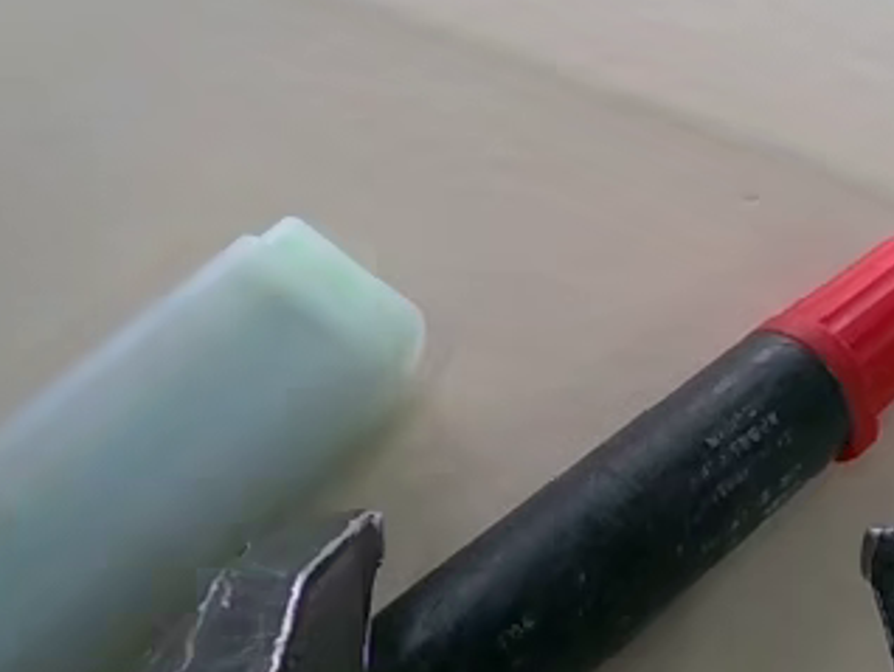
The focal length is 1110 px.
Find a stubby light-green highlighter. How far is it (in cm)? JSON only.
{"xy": [21, 577], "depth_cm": 10.0}
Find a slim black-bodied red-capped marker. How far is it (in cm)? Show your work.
Location: (642, 501)
Opposite edges: (579, 462), (684, 587)
Size in the image = sqrt((684 - 579)^2 + (587 - 462)^2) = 163 px
Actual size ≈ 1.7 cm
Distance = focal length * actual size / size in the image = 1110 * 1.7 / 163 = 11.6 cm
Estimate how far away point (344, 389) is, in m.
0.116
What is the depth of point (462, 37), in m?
0.148
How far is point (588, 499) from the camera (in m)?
0.114
